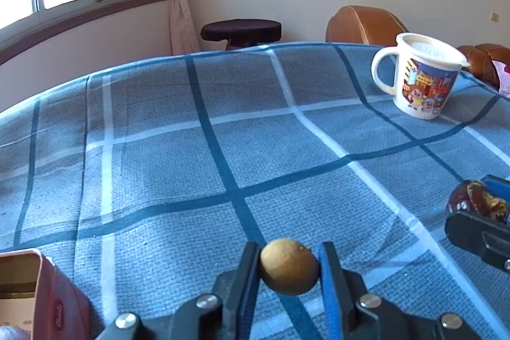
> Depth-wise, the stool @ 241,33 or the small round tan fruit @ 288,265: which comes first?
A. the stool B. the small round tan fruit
B.
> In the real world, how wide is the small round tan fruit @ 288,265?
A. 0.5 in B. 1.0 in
B.
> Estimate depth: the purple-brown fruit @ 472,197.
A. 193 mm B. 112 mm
B.
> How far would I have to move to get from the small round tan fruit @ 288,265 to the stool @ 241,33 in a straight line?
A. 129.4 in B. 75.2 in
B.
